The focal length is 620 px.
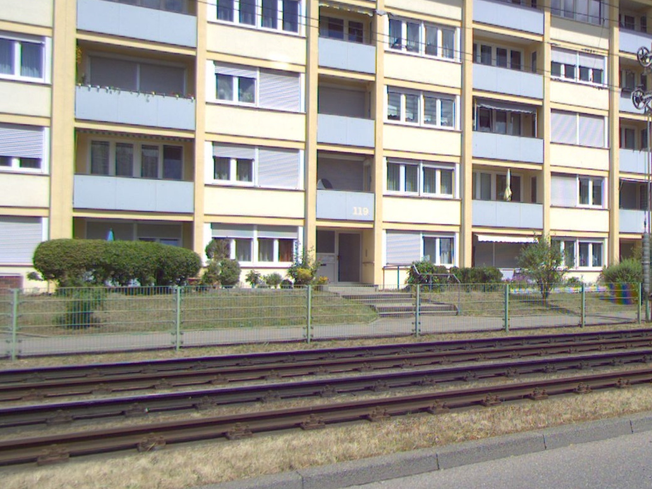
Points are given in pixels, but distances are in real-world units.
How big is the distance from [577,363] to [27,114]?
57.8 feet

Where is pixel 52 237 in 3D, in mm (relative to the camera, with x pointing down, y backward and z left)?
(-160, -18230, 7251)

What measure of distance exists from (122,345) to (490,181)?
18.1m

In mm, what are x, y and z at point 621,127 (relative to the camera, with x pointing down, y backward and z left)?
(-5410, -28188, -14185)

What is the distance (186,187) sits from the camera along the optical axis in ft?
69.6

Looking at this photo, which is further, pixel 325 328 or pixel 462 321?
pixel 462 321

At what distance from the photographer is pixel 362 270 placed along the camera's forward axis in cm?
2377

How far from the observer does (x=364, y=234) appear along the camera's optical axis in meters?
23.7

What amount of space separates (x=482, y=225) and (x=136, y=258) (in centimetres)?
1286

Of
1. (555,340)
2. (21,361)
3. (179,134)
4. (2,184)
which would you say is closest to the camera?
(21,361)

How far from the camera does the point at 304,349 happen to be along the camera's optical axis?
11.3 meters

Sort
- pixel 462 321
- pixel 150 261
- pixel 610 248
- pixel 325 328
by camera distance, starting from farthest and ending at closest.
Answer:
pixel 610 248 > pixel 150 261 > pixel 462 321 > pixel 325 328

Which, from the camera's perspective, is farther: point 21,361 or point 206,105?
point 206,105

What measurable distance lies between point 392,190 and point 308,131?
3.75m

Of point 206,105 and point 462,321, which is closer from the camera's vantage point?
point 462,321

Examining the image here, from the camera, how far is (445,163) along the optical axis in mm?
24211

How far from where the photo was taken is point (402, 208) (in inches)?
927

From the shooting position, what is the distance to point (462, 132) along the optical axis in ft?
78.9

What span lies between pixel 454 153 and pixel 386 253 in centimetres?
475

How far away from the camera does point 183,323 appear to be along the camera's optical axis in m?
14.7

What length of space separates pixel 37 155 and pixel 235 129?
588 centimetres

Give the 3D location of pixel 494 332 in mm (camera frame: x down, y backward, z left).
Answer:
(1943, -13945, -3878)

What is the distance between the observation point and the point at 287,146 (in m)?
22.5
